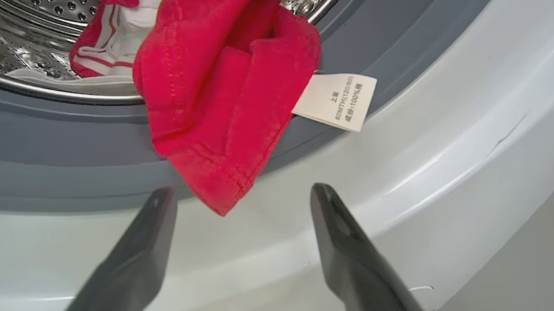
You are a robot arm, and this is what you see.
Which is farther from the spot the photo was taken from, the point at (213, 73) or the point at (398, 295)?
The point at (213, 73).
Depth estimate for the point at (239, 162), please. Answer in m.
0.122 meters.
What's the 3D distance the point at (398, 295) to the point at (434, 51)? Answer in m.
0.107 meters.
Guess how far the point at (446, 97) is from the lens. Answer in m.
0.166 meters.
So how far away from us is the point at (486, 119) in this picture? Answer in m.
0.178 meters.
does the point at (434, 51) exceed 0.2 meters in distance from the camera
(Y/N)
N.
